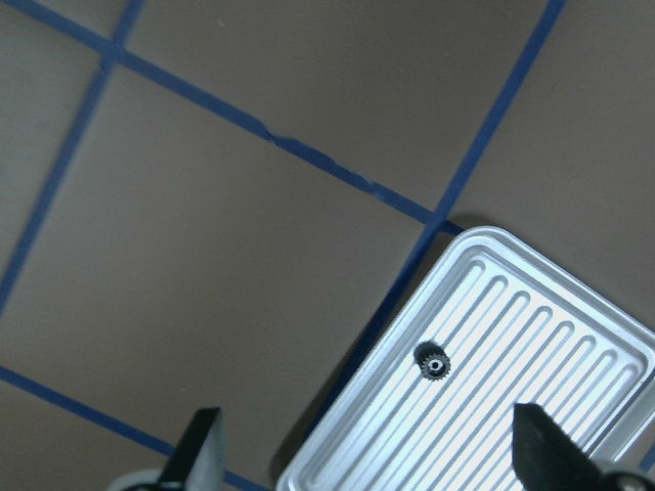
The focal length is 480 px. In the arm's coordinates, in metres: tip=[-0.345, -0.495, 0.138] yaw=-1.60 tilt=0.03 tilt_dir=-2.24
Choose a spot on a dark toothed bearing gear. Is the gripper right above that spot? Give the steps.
Dark toothed bearing gear: pixel (433, 362)
Spot straight below the gripper: (341, 295)
Offset right in the picture ≈ 0.065 m
Offset up in the picture ≈ -0.051 m
Picture right, in the arm's axes = (cos(yaw), sin(yaw)) = (cos(-1.60), sin(-1.60)) = (-0.029, -1.000)
Picture up, in the arm's axes = (-sin(yaw), cos(yaw)) = (1.000, -0.029)
Move = offset right × picture right + offset up × picture up = 0.065 × (-0.029, -1.000) + (-0.051) × (1.000, -0.029) = (-0.053, -0.064) m
Target = tip + move = (-0.345, -0.495) + (-0.053, -0.064) = (-0.398, -0.559) m
Distance to move = √((-0.053)² + (-0.064)²) = 0.083 m
Lined up (within 0.02 m)? 0.083 ≥ 0.02, so no
